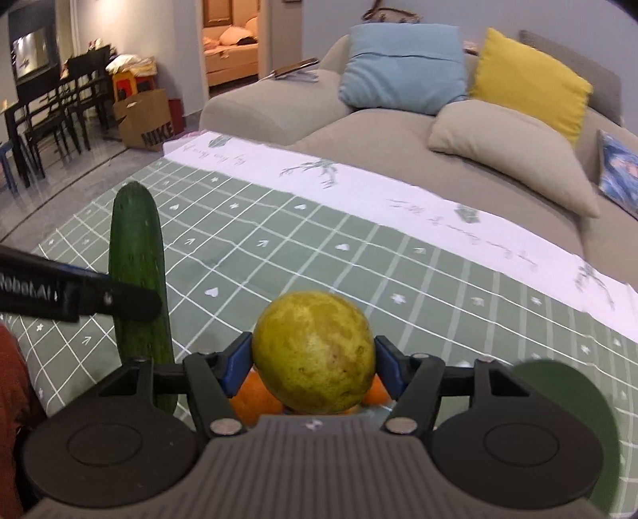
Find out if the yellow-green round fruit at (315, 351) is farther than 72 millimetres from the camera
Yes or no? Yes
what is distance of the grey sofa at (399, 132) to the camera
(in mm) Roughly 690 millimetres
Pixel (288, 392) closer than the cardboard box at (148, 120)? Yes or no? Yes
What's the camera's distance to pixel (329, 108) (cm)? Roughly 81.8 centimetres
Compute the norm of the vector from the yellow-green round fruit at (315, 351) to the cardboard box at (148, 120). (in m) Roughly 1.958 metres
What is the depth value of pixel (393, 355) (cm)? Roughly 10.6 centimetres
